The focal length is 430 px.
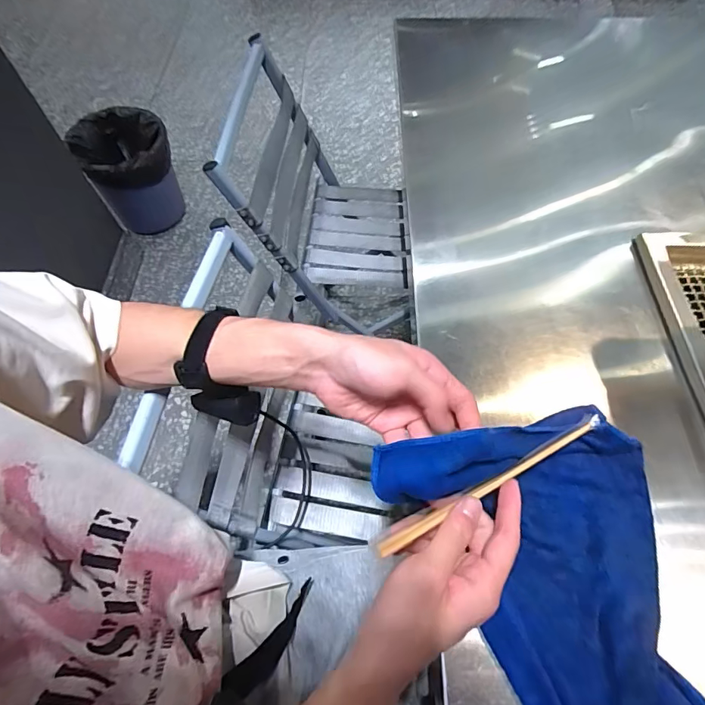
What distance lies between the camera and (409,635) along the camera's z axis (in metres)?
0.280

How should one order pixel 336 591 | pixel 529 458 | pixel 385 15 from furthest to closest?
pixel 385 15 > pixel 336 591 > pixel 529 458

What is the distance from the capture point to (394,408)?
1.204 feet

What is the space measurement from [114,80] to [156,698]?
210.9cm

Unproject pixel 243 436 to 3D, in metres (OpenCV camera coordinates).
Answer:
(-0.136, 0.105, 0.543)

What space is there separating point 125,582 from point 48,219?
41.02 inches

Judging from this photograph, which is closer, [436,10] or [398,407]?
[398,407]

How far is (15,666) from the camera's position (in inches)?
10.70

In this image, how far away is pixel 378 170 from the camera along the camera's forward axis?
151.2 cm

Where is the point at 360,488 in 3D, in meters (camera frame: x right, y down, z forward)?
(0.012, 0.205, 0.654)

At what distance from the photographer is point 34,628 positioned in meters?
0.281

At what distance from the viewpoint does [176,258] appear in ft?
4.372

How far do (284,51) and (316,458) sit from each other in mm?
1836

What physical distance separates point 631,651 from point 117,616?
37.7cm

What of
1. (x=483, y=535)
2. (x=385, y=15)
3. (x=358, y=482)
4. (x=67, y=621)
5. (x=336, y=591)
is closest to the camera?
(x=67, y=621)

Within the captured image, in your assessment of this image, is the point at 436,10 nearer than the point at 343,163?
No

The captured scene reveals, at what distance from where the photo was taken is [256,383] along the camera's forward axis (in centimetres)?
38.6

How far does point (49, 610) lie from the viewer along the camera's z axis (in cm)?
26.8

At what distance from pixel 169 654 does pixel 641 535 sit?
406mm

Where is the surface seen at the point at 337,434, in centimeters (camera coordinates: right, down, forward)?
(-2.4, 13.2, 69.6)

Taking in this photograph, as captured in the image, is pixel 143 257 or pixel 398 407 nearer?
pixel 398 407

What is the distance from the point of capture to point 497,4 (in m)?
2.172

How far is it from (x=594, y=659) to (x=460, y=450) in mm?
196
